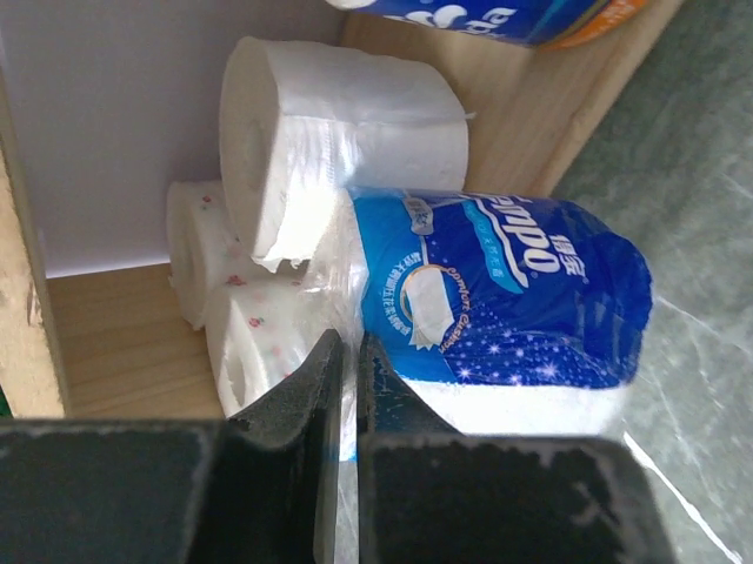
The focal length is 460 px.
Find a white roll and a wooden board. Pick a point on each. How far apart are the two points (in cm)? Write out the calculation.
White roll: at (318, 118), depth ≈ 20.7 cm
Wooden board: at (537, 105), depth ≈ 21.2 cm
Offset across the image ≈ 10.1 cm
Depth offset = 21.2 - 20.7 = 0.5 cm
Total distance = √(offset across the image² + depth offset²) = √(10.1² + 0.5²) = 10.1 cm
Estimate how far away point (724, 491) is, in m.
0.23
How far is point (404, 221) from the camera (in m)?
0.15
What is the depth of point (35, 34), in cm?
25.4
